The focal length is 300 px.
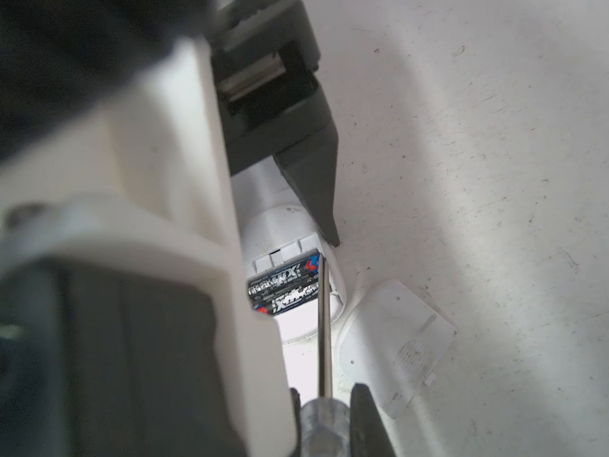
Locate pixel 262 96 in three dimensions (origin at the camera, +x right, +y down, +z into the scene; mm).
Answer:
(-11, -35, 86)

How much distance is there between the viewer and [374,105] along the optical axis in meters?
0.180

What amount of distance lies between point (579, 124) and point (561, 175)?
0.097ft

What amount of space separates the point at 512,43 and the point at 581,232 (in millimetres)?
108

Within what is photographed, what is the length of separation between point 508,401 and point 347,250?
0.312 ft

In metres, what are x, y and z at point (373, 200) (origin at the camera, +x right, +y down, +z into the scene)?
(0.039, -0.015, 0.166)

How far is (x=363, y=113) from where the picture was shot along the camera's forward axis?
0.181m

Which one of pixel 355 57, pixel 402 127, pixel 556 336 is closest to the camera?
pixel 556 336

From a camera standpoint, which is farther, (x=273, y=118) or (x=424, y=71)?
(x=424, y=71)

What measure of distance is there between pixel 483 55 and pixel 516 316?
13.9 cm

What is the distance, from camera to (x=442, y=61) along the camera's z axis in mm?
177

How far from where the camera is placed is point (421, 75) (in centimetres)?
17.8

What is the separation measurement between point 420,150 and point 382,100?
3.9 centimetres

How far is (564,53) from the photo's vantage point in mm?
161

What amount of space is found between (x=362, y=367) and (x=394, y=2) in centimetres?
21.2

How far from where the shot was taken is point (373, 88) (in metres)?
0.184

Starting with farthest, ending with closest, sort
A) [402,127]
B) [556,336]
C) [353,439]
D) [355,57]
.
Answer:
[355,57] > [402,127] > [556,336] > [353,439]

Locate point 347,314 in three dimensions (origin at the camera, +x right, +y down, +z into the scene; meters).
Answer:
(0.023, 0.042, 0.152)

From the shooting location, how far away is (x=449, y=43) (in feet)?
0.587

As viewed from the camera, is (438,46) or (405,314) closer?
(405,314)

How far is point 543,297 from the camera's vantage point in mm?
134

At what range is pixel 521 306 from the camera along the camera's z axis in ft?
0.443

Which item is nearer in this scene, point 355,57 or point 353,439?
point 353,439
